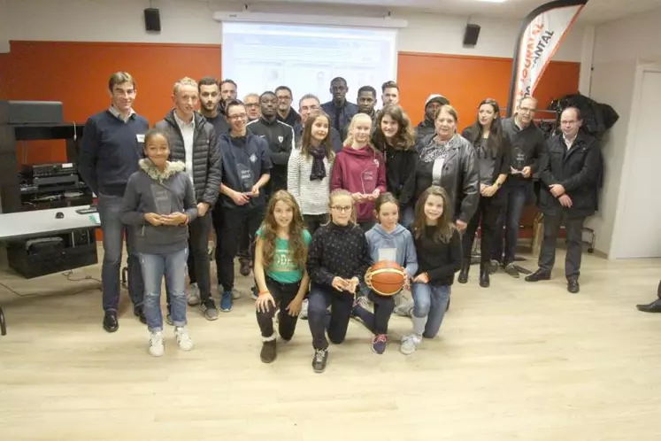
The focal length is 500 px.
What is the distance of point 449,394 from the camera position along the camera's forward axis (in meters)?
2.77

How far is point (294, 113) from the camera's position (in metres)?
4.91

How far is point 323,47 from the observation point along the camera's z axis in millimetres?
5621

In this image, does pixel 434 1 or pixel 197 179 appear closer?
pixel 197 179

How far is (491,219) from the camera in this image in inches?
178

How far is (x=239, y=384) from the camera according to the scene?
279 centimetres

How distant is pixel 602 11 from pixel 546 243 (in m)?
2.62

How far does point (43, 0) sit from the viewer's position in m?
5.13

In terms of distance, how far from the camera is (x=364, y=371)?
2975 millimetres

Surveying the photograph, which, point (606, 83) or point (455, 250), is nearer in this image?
point (455, 250)

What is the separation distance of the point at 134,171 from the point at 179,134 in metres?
0.38

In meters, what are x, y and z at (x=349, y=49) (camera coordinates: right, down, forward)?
(0.22, -1.94, 5.66)

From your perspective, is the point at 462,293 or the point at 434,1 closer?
the point at 462,293

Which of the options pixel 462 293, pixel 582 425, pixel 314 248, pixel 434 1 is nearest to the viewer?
pixel 582 425

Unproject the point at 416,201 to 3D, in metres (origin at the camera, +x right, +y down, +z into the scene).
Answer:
(0.65, -0.14, 3.79)

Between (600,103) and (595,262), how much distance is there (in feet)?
6.22

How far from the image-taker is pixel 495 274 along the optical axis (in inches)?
193

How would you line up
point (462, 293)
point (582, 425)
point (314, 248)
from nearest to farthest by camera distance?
point (582, 425)
point (314, 248)
point (462, 293)

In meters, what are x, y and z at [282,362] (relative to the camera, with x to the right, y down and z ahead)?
(-0.29, 0.87, 3.04)

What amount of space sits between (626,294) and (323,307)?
10.0ft

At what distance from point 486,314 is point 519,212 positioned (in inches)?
59.9

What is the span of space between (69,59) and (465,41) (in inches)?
173

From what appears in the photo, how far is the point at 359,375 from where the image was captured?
293 cm
